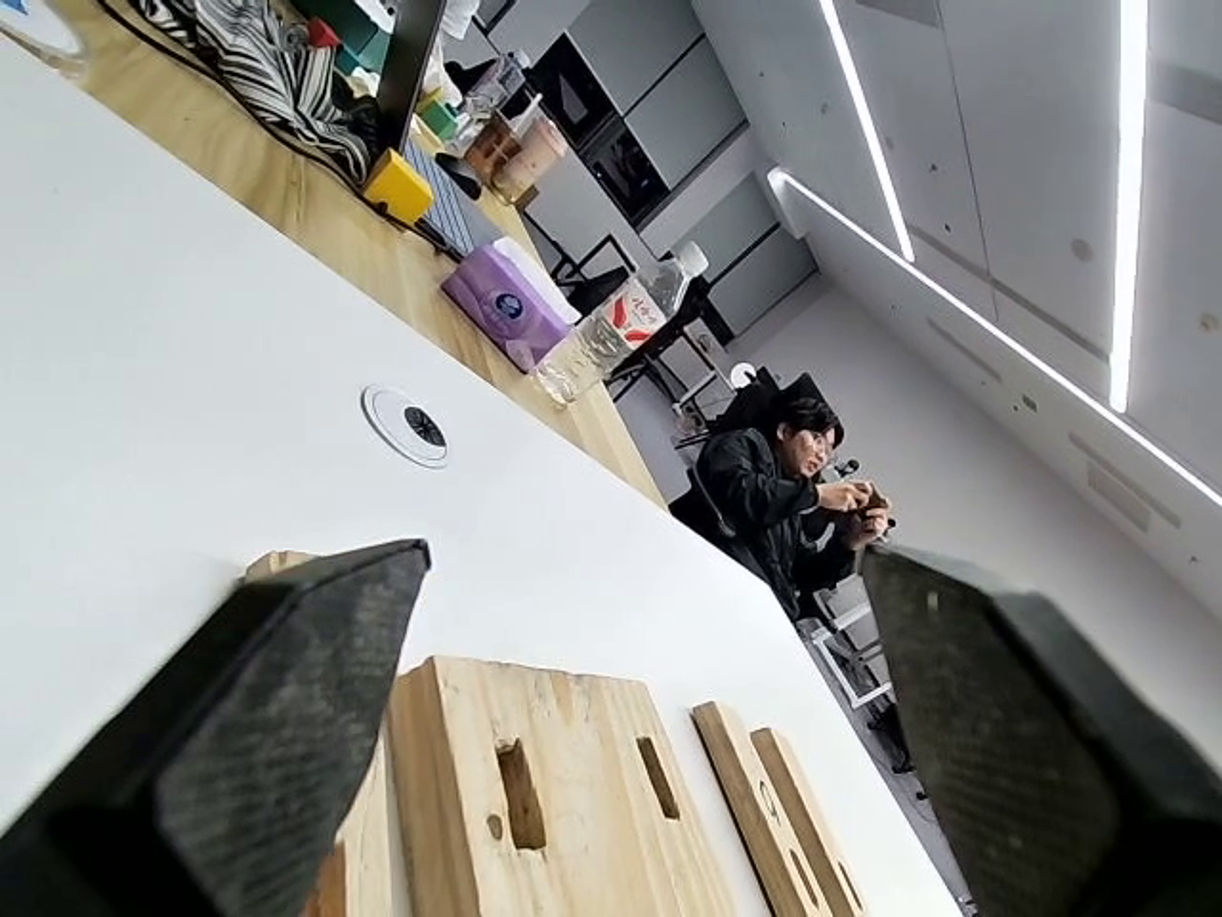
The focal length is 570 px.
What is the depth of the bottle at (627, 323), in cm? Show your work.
Real size: about 6.0 cm
Endpoints: (605, 300), (643, 341)
Apparent size = sqrt((643 - 605)^2 + (341 - 300)^2) = 56 px
Distance = focal length * real size / apparent size = 570 * 6.0 / 56 = 61.1 cm
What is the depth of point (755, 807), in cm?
35.4
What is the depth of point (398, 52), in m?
0.636
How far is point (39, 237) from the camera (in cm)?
21.7
